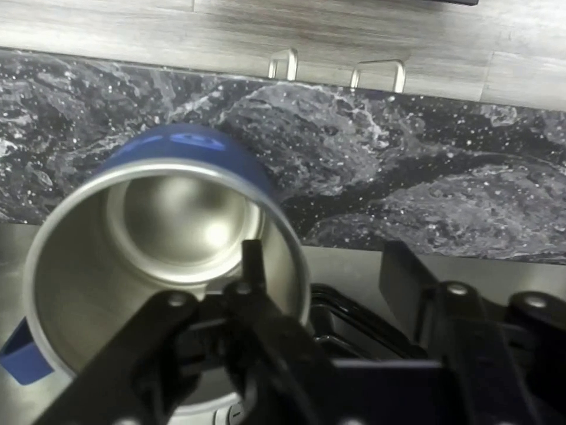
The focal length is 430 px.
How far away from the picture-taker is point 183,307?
112mm

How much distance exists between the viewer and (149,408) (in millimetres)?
90

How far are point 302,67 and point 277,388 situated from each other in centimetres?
96.6

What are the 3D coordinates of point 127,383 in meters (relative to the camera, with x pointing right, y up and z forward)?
(-0.031, -0.034, 0.084)

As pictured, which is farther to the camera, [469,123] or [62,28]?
[62,28]

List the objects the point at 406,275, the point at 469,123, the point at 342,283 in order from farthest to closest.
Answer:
the point at 342,283
the point at 469,123
the point at 406,275

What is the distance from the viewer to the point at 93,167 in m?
0.209

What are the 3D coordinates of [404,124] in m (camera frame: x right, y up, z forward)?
(0.061, 0.044, 0.223)

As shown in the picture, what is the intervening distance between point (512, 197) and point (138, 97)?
0.661 feet

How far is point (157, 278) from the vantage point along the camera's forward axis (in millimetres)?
206

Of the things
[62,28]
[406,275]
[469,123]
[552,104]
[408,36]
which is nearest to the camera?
[406,275]

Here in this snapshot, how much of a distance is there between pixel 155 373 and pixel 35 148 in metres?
0.159

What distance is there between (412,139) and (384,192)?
3.0cm

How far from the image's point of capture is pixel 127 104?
0.200 metres

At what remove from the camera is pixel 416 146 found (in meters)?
0.227

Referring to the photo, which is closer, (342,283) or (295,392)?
(295,392)

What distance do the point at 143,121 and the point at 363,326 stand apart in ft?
0.965

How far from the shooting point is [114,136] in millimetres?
204

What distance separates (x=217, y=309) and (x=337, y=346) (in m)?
0.286

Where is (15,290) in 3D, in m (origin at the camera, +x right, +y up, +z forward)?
(-0.229, -0.067, 0.354)

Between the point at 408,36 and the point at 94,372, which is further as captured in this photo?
the point at 408,36

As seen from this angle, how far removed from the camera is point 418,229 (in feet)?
0.798

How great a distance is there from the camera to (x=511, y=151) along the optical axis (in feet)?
0.773
